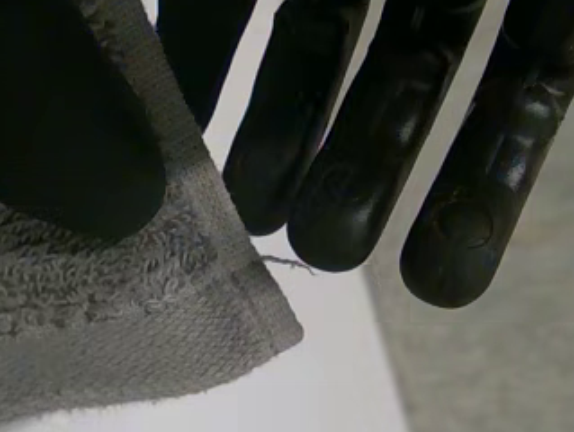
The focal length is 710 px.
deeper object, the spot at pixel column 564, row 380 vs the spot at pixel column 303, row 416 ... The spot at pixel column 564, row 380
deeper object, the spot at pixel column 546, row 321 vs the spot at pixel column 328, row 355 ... The spot at pixel column 546, row 321
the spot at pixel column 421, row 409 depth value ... 0.59 metres
